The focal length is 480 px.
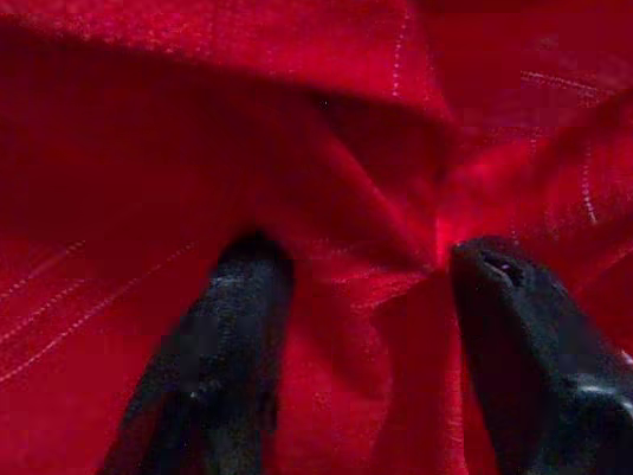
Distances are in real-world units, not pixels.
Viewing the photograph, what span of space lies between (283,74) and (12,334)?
0.264 ft

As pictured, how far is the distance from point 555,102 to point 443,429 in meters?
0.076

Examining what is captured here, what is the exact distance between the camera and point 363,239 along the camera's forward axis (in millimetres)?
96

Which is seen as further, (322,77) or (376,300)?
(376,300)

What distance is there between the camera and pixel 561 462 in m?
0.060

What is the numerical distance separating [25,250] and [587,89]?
4.44 inches

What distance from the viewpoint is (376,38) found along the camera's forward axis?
0.069 metres

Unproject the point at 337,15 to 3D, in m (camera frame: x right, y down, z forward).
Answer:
(0.003, -0.030, 0.064)

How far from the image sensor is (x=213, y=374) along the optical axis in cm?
6.1

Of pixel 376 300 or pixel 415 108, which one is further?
pixel 376 300

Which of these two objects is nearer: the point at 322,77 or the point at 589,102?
the point at 322,77

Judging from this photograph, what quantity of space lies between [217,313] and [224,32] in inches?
1.50

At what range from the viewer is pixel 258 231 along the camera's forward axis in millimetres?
84

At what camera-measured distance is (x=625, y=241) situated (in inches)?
3.93

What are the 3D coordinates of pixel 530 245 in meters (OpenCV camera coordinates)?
(0.048, 0.002, 0.105)

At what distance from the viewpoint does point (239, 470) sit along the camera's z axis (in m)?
0.068

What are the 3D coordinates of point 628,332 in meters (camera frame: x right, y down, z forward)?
(0.067, 0.020, 0.101)

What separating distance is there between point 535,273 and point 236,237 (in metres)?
0.050

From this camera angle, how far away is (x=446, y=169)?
0.102m

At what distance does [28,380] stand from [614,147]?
0.444 feet

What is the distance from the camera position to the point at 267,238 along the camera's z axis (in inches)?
3.21
